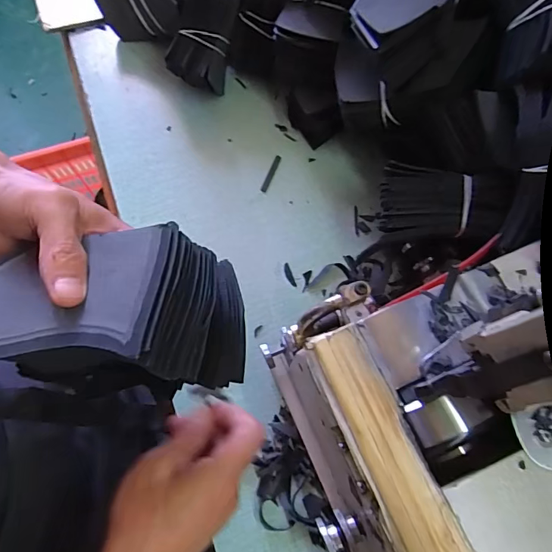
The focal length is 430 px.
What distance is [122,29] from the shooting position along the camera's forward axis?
0.570 metres

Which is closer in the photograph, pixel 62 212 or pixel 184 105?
pixel 62 212

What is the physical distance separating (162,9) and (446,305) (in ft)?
1.549

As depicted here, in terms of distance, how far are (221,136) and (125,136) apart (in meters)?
0.119

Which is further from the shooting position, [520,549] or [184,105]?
[184,105]

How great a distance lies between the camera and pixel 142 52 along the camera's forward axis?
0.581 metres

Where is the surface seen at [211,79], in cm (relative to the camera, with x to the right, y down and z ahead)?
(-7.5, -22.7, 49.1)

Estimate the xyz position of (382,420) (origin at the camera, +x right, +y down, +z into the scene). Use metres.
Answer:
(0.072, 0.098, 0.290)

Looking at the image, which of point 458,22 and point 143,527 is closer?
point 143,527

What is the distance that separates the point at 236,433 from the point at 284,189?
305 mm

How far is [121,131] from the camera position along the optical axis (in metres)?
0.532

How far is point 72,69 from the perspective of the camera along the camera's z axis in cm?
56.3

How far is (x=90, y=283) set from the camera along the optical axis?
226 millimetres

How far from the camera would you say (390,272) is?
471 mm

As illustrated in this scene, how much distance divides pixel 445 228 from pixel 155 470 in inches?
12.25

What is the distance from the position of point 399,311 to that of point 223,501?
0.581 ft

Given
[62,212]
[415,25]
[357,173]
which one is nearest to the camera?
[62,212]

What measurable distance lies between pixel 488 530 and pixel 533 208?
23.5 cm

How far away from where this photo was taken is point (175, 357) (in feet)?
0.669

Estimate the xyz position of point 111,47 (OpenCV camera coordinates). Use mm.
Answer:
(-226, -314, 584)

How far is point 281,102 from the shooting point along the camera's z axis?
0.551 m

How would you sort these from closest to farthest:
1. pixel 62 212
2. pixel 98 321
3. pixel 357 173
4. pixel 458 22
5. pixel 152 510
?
pixel 98 321, pixel 62 212, pixel 152 510, pixel 458 22, pixel 357 173

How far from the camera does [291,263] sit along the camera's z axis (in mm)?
481
